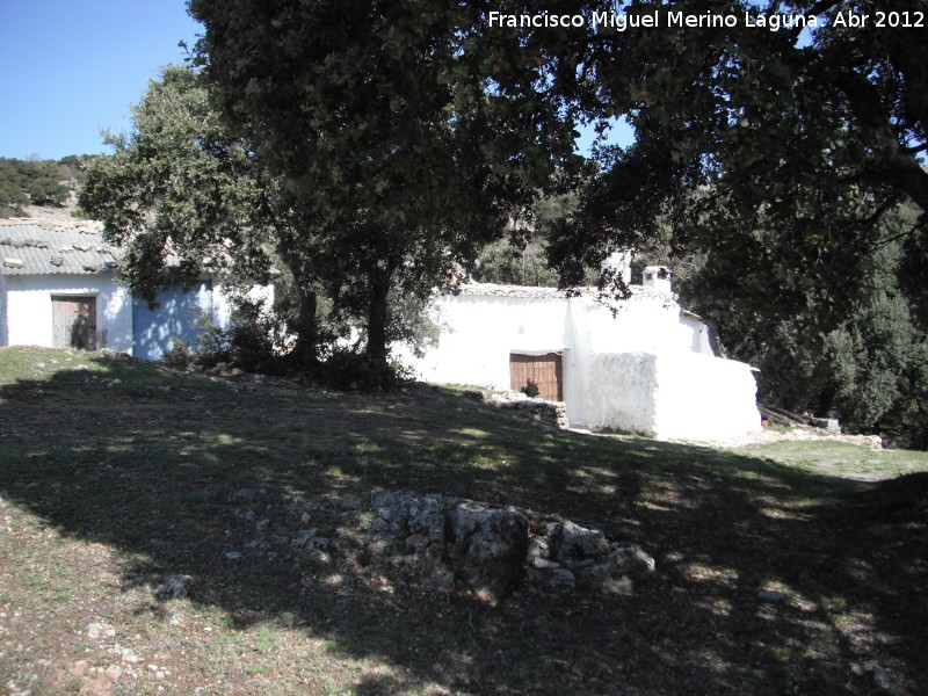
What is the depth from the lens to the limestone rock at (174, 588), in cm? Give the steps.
Edge pixels: (155, 589), (192, 584)
Actual size parallel to the image plane ≈ 21.9 cm
Apparent size = √((192 − 155)² + (589 − 584)²) = 37 px
Focal length ≈ 790 px
Depth = focal length × actual size ÷ apparent size = 790 × 21.9 ÷ 37 = 467.6 cm
